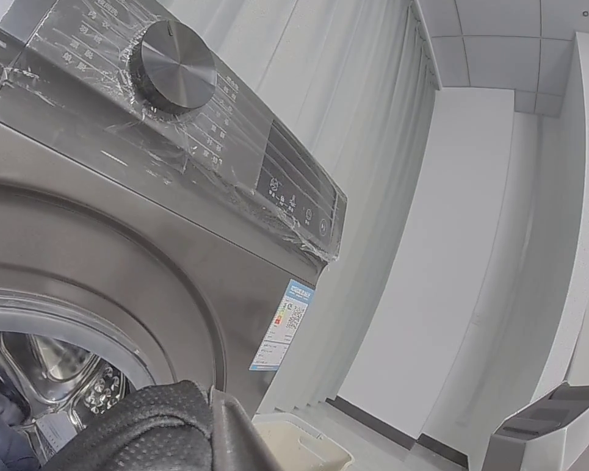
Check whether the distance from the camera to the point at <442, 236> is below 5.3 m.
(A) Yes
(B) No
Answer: (A)
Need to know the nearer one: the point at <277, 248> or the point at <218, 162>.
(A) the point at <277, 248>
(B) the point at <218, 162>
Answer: (B)
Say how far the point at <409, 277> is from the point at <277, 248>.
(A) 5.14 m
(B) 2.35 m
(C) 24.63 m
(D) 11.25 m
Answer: (B)
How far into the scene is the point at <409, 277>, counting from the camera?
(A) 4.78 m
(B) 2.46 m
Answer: (B)
